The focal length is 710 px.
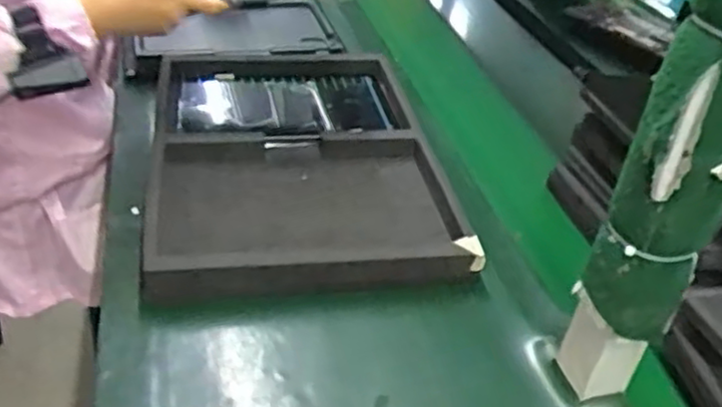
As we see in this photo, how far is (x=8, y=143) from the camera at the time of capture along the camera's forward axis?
852mm

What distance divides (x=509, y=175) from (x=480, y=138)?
0.271 ft

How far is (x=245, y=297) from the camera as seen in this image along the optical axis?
59.9 cm

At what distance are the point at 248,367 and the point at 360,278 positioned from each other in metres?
0.127

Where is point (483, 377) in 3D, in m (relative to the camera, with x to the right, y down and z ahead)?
(0.096, 0.137, 0.561)

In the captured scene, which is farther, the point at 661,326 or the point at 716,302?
the point at 716,302

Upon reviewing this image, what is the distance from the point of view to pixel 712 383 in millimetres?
528

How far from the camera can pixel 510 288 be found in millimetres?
649

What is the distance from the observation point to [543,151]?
3.438 ft

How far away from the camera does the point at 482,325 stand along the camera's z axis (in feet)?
1.982

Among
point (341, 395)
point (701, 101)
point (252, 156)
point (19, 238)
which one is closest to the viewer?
point (701, 101)

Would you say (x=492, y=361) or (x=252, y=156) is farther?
(x=252, y=156)

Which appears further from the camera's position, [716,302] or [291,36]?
[291,36]

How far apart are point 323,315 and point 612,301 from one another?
236 mm

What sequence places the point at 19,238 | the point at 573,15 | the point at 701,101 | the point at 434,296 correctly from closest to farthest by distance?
the point at 701,101, the point at 434,296, the point at 19,238, the point at 573,15

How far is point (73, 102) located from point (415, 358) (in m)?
0.559

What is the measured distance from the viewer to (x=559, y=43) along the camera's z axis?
138.5cm

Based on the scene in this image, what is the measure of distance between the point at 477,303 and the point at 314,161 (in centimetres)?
25.6

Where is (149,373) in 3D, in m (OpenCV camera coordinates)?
(-0.159, 0.128, 0.536)

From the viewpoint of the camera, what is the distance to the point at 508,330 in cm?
60.3

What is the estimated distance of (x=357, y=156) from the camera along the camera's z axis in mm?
788

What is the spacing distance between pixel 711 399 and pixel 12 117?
0.786m

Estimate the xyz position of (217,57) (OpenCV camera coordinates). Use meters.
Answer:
(-0.190, -0.194, 0.946)
